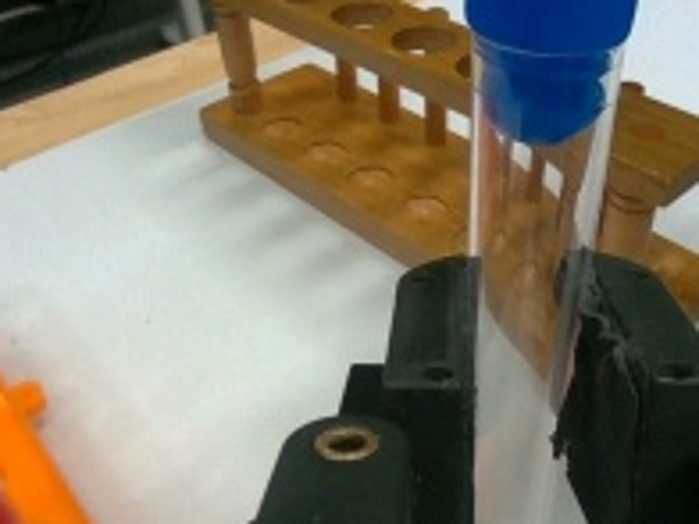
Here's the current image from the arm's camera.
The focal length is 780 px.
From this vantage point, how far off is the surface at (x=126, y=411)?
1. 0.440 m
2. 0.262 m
2
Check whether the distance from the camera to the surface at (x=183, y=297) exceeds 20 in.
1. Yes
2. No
2
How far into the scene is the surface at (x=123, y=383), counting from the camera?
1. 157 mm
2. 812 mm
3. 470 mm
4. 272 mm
4
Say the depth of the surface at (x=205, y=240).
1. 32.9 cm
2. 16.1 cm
1
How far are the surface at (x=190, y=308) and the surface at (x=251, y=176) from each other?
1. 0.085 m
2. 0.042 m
1
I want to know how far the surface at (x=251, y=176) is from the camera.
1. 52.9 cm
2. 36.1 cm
2
